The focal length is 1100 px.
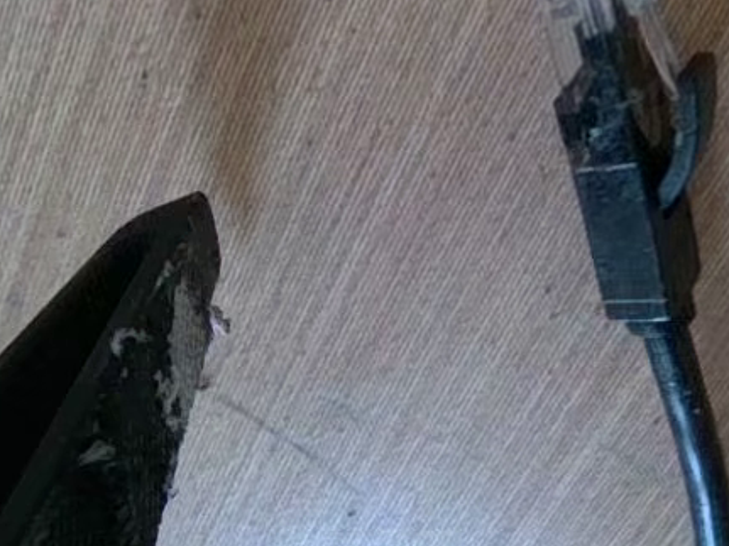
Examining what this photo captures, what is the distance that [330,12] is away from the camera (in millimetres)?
143

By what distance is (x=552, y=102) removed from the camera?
0.461 ft

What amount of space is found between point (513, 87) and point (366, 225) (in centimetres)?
2.9

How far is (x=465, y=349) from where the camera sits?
161mm

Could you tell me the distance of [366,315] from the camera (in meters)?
0.16

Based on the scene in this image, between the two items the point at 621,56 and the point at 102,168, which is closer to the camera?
the point at 621,56

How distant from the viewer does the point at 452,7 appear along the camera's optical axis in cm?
13.8

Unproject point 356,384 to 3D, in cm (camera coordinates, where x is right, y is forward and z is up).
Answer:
(-0.1, 16.9, -1.7)

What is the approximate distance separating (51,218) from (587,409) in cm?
8.3

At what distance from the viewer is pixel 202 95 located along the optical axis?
0.15 meters

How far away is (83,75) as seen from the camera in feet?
0.51

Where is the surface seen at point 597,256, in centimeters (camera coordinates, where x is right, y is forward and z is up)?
(3.1, 14.1, 0.2)

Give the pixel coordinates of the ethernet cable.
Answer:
(696,455)

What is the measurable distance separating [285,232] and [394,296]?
0.71 inches

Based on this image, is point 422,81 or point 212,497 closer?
point 422,81

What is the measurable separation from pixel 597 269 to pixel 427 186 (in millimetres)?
26

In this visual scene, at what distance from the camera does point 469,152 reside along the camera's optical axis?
5.78 inches
